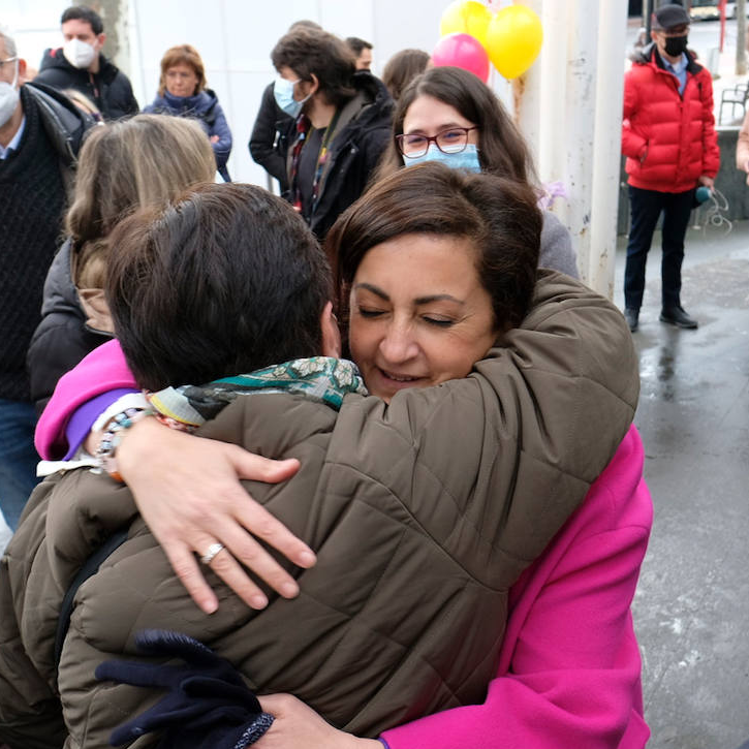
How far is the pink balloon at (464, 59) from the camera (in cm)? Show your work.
Opposite edges: (432, 50), (490, 69)
Real size ≈ 34.3 cm
Apparent size = √((490 − 432)² + (69 − 50)²) = 61 px
Focal length ≈ 1010 px
Depth = focal length × real size / apparent size = 1010 × 34.3 / 61 = 567.9 cm
